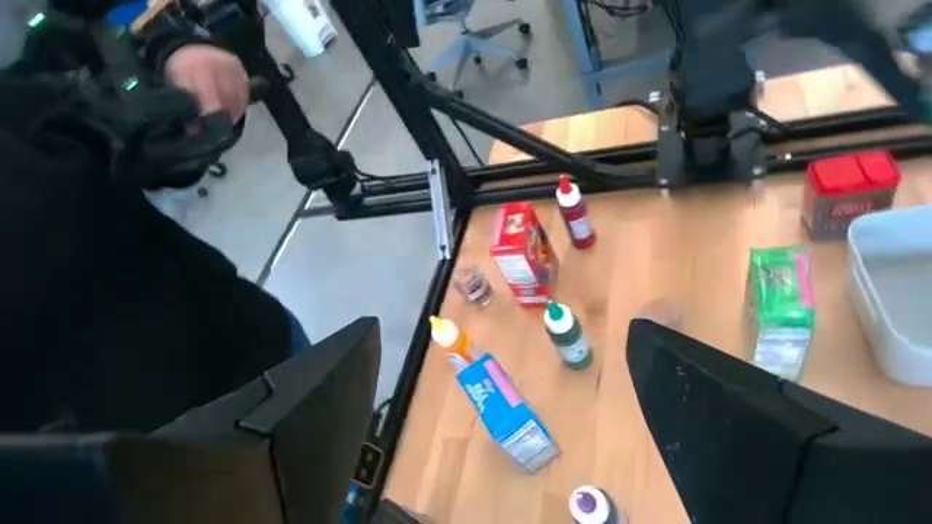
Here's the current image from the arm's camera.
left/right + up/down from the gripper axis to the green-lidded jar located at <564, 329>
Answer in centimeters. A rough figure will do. Move 9 centimeters to the right and 18 centimeters down.
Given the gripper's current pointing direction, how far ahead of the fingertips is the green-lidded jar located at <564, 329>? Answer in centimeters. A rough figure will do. About 33 centimeters.
